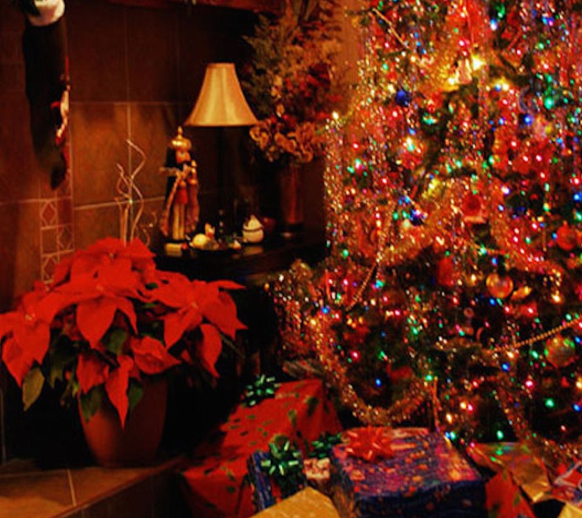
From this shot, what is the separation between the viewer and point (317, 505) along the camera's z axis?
259 cm

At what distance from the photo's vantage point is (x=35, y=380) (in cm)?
262

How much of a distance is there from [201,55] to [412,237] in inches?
49.0

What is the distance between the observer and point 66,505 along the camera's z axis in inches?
103

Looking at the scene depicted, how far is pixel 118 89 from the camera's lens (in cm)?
330

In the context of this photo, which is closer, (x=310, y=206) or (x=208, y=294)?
(x=208, y=294)

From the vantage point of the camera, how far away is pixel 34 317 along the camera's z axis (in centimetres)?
265

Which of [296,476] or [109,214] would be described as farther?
[109,214]

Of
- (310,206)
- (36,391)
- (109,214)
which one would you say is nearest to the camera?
(36,391)

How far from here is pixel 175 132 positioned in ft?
11.8

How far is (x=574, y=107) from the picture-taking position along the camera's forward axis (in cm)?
288

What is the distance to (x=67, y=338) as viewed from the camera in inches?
106

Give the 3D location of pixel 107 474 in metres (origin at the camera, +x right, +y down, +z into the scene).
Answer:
(-0.51, 0.59, 2.80)

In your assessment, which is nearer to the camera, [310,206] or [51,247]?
[51,247]

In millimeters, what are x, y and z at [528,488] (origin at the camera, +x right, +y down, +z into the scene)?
(580, 562, 2612)

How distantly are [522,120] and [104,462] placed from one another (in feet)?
4.93

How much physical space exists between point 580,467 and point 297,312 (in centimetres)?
96

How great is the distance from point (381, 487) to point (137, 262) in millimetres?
959

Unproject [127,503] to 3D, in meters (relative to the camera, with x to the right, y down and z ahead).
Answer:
(-0.44, 0.65, 2.74)

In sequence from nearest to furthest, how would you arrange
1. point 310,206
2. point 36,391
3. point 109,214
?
point 36,391
point 109,214
point 310,206

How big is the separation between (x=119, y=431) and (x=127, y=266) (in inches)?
17.8

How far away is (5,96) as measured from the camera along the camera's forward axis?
283cm

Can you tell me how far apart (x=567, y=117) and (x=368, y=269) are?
2.34ft
